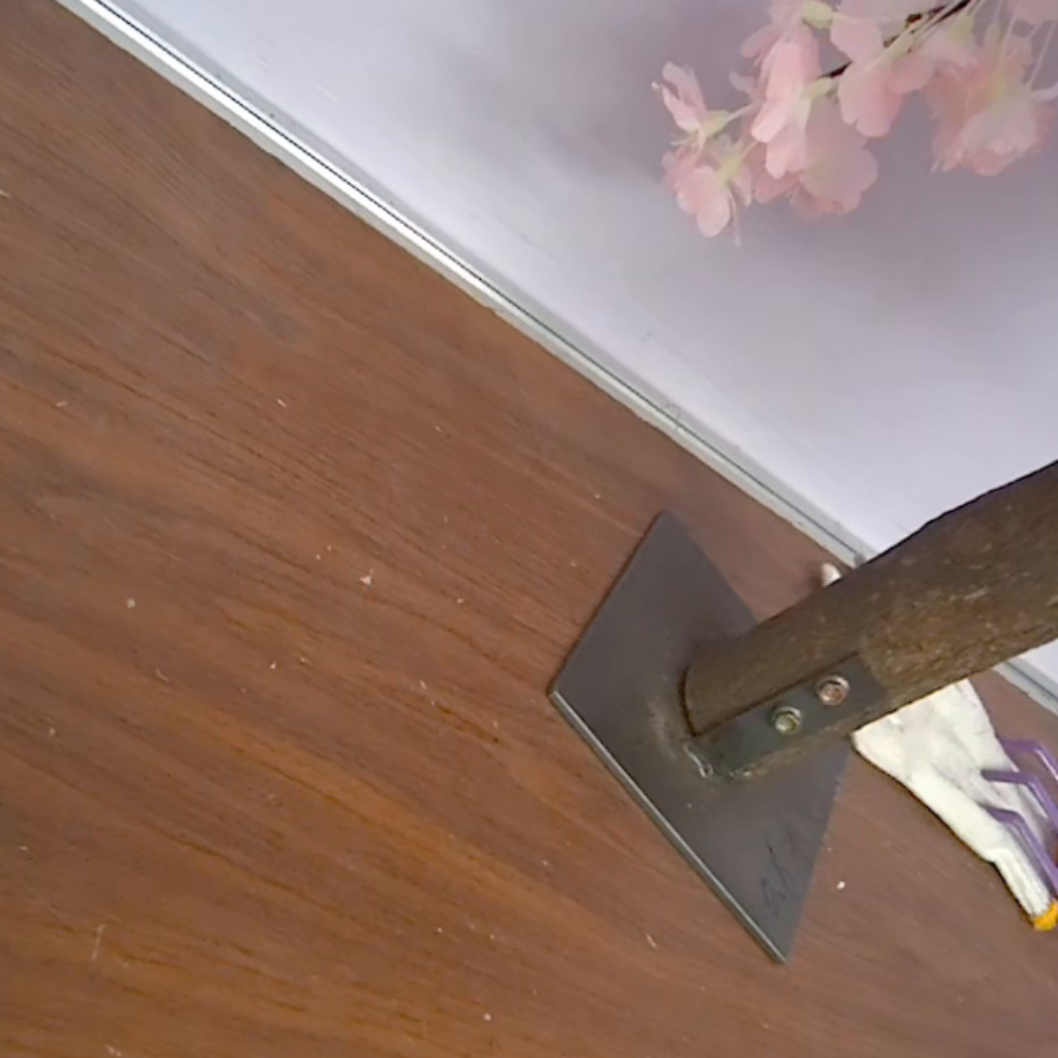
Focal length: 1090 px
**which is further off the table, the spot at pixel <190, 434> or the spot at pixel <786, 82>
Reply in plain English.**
It's the spot at pixel <786, 82>.

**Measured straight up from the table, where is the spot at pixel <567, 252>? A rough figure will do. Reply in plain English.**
Its height is 0.03 meters.

